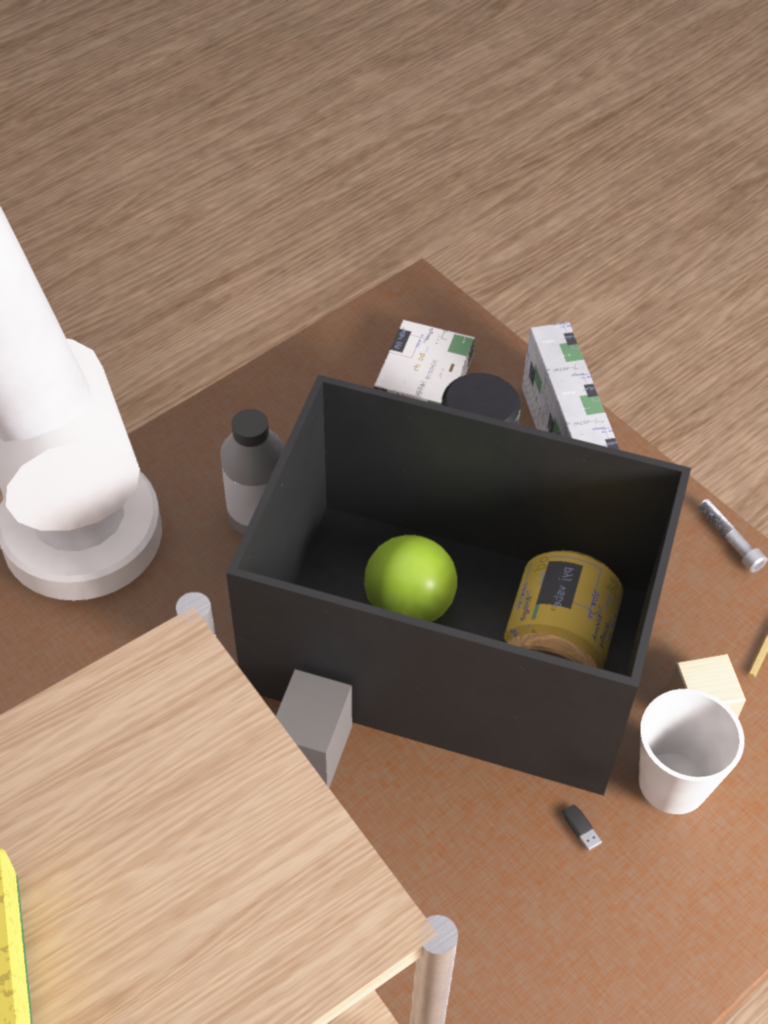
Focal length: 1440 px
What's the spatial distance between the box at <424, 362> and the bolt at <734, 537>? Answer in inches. 13
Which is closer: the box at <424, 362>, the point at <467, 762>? point at <467, 762>
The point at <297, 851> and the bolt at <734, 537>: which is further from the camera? bolt at <734, 537>
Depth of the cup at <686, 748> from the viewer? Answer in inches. 44
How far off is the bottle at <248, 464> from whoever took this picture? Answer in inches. 47
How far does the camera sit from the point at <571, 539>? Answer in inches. 47
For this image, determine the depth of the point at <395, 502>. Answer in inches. 49
